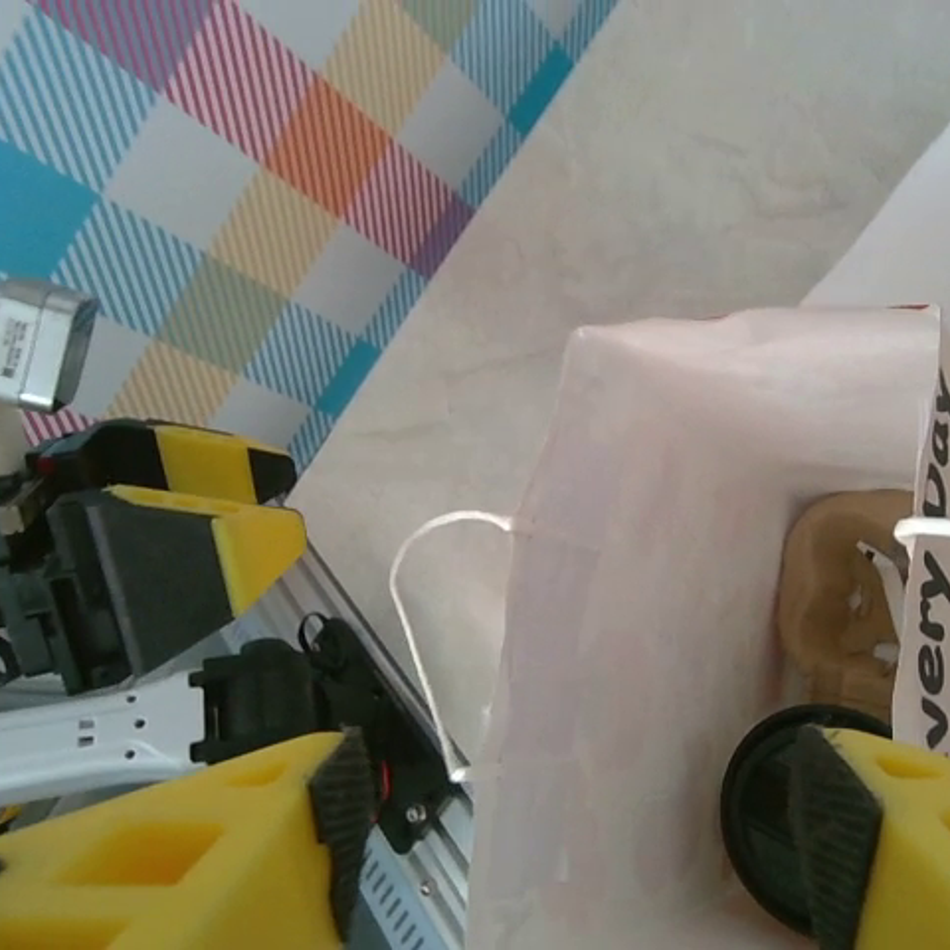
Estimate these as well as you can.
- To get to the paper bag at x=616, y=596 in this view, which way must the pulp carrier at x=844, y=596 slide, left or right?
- left
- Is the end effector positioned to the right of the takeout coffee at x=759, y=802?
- no
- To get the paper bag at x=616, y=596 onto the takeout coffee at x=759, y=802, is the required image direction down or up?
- down
